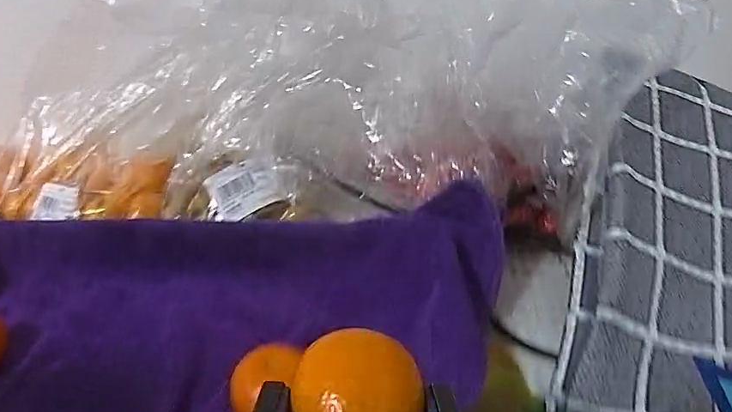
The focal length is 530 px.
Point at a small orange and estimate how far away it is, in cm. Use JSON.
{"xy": [276, 360], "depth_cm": 22.0}
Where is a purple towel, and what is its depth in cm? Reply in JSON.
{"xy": [129, 321], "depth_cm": 28.6}
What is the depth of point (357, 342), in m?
0.116
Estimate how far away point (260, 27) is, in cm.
33.7
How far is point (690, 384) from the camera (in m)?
0.199
